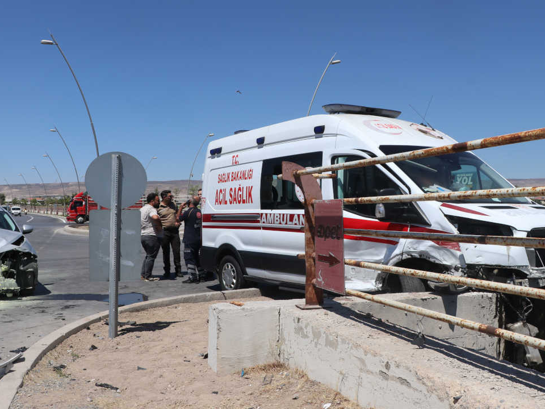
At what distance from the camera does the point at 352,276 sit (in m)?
5.84

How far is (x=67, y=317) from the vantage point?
6.90 m

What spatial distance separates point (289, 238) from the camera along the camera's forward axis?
715cm

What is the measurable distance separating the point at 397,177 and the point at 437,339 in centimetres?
263

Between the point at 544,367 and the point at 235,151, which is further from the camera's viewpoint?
the point at 235,151

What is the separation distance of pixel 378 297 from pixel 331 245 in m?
0.52

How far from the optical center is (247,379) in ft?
13.3

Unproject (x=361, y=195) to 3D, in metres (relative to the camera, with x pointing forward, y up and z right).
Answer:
(6.15, 0.11, 1.02)

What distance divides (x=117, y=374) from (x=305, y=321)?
171 cm

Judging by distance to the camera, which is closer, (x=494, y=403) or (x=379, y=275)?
(x=494, y=403)

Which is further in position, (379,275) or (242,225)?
(242,225)

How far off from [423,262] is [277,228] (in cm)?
250

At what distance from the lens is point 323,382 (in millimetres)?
3593

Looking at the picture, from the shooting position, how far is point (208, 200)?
357 inches

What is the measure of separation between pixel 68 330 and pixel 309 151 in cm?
361

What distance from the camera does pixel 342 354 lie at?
3.40 m

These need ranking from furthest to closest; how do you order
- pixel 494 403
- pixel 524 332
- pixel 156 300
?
pixel 156 300
pixel 524 332
pixel 494 403

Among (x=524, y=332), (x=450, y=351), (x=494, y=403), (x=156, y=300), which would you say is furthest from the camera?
(x=156, y=300)

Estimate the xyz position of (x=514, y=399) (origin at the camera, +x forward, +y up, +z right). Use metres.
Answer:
(2.31, -0.83, 1.03)

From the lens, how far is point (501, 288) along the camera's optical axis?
8.52 ft

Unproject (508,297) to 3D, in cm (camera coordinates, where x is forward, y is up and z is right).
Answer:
(474, -81, 207)

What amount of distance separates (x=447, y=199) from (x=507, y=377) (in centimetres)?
92

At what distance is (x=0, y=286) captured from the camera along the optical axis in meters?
8.10
